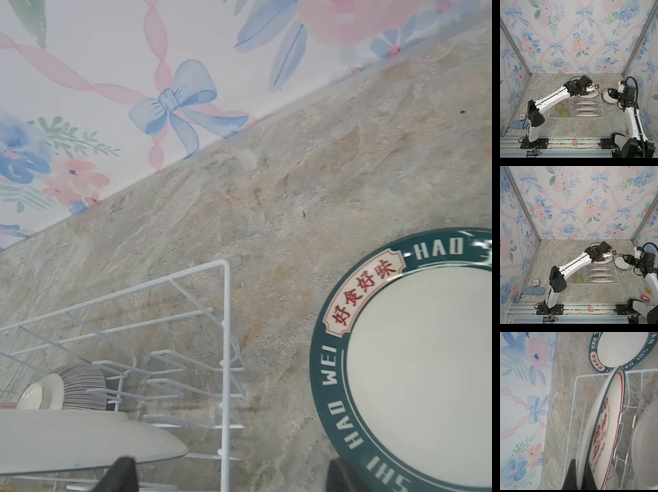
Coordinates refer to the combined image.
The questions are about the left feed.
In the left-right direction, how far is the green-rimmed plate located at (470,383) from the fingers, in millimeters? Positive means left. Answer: -174
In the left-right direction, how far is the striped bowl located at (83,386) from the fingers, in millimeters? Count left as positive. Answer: +163
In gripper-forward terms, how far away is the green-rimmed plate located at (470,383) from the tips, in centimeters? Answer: 12.3
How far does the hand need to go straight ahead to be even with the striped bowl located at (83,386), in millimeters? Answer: 236
